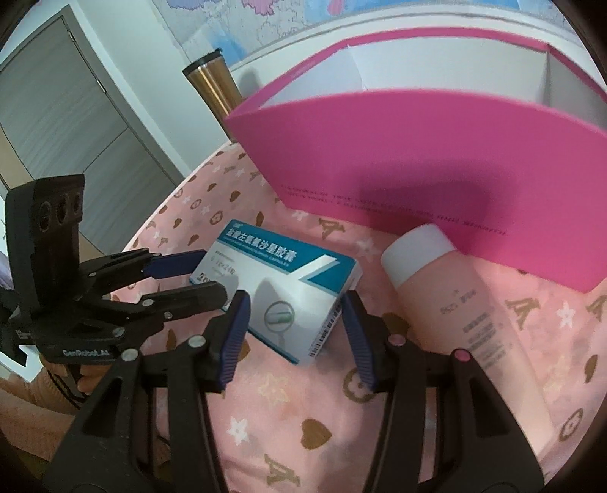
Input: Please verify whether the lens is less than 270 cm from the spot at pixel (192, 165).
Output: Yes
Input: I'm wondering how far the spot at pixel (345, 308) is from the spot at pixel (325, 188). (in cm)
Output: 9 cm
Input: Camera-to-spot at pixel (464, 314) range (cm)?
Output: 8 cm
Input: Which one's nearer, the spot at pixel (386, 194) or the spot at pixel (354, 420)?
Output: The spot at pixel (354, 420)
Input: Between the spot at pixel (345, 308) and the spot at pixel (238, 281), how much farther out is the latter (cm)?
Output: 4 cm
Input: So how far away from us is the spot at pixel (325, 188) in this picture (cm)?
Output: 16 cm
